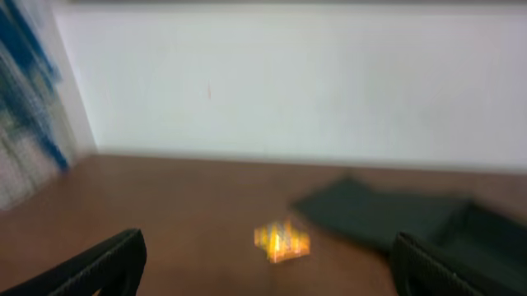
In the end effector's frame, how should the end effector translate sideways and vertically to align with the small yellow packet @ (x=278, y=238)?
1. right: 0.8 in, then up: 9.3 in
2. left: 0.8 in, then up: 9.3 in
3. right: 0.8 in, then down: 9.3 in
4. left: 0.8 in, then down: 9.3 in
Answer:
3
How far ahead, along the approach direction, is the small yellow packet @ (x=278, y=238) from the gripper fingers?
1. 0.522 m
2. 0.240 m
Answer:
2
